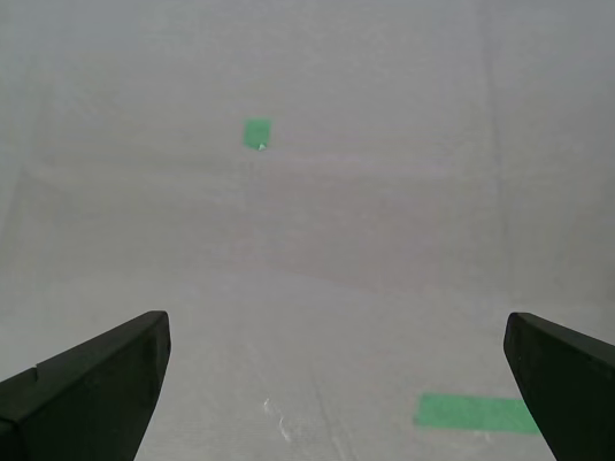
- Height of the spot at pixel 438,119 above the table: 0.0 inches
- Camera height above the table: 10.8 inches
